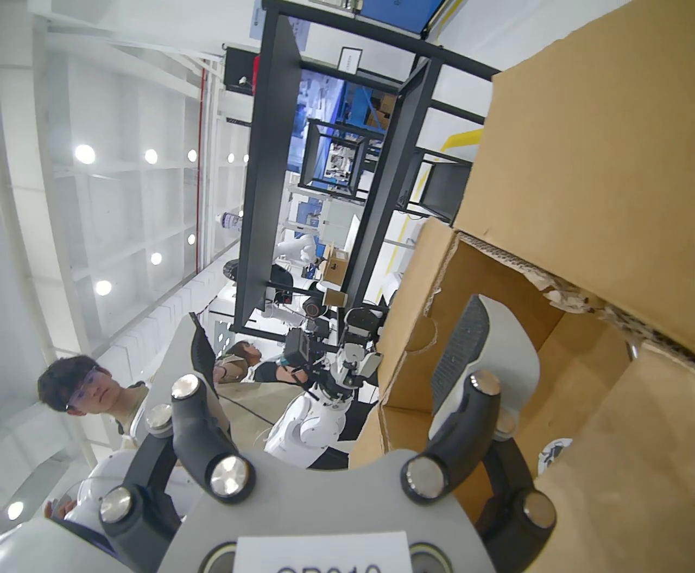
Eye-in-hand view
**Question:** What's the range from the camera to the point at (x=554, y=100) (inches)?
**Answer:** Approx. 5.0in.

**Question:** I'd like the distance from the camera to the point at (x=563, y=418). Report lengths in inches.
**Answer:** Approx. 9.7in.

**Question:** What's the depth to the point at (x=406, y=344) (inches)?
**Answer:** Approx. 11.2in.

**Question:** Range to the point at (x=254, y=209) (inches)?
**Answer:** Approx. 25.3in.

